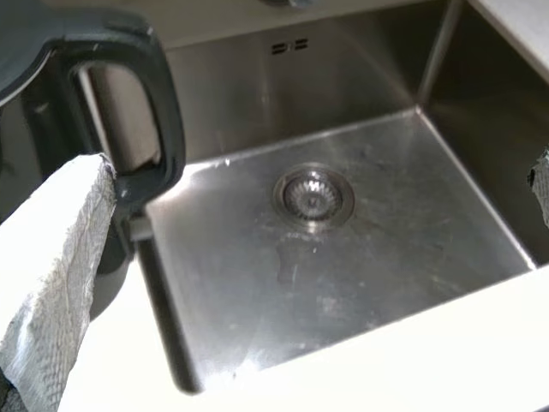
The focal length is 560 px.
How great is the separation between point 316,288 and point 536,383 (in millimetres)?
331

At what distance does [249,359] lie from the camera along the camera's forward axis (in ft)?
2.168

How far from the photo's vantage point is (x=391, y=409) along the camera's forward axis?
0.410m

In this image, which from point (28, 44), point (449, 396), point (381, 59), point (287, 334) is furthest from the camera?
point (381, 59)

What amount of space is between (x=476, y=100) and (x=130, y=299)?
0.565 metres

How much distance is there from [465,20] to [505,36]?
0.078 m

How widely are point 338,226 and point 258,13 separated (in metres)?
0.304

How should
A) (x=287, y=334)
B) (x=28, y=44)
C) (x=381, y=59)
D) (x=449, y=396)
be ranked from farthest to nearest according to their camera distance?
(x=381, y=59), (x=287, y=334), (x=449, y=396), (x=28, y=44)

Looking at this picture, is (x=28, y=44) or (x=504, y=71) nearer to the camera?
(x=28, y=44)

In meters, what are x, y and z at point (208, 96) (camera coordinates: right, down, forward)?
(-0.088, -0.144, 0.730)

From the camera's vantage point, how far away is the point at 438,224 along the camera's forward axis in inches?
31.10

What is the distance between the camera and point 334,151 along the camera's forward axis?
0.854m

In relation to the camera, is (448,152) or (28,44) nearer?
(28,44)

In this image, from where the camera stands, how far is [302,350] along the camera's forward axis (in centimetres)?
67.1

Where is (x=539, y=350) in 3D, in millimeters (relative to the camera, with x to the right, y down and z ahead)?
(210, 115, 442)

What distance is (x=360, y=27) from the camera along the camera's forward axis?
74.0 cm

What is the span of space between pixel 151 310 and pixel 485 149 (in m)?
0.550

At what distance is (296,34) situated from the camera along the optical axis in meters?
0.713

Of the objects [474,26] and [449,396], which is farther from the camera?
[474,26]

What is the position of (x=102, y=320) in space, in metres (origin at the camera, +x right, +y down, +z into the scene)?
(-0.137, 0.091, 0.440)

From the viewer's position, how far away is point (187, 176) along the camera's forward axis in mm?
804

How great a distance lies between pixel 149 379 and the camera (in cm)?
41.4

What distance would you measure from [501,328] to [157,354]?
0.276m
